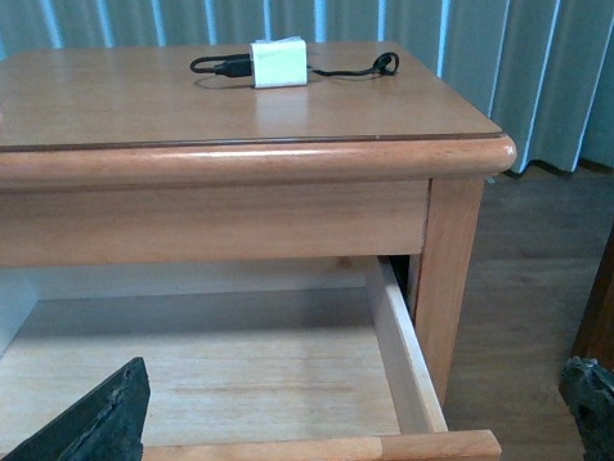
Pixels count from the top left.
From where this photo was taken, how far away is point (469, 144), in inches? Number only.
13.1
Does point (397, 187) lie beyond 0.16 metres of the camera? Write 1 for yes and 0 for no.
1
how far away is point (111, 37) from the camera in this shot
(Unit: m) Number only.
1.274
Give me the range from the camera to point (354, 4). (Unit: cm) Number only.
132.0
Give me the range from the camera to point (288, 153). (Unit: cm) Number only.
32.4
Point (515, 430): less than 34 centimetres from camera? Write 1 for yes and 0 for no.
0
